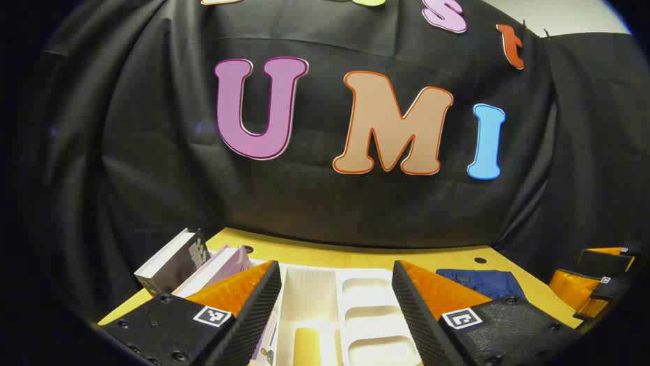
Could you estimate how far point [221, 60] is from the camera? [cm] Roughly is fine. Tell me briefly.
Maybe 49 cm.
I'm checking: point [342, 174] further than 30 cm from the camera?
Yes
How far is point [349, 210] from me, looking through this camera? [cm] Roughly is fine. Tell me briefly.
68 cm or so.
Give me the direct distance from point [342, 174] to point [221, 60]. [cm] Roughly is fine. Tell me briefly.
51 cm
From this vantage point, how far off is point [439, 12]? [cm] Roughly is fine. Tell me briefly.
Roughly 43 cm from the viewpoint.
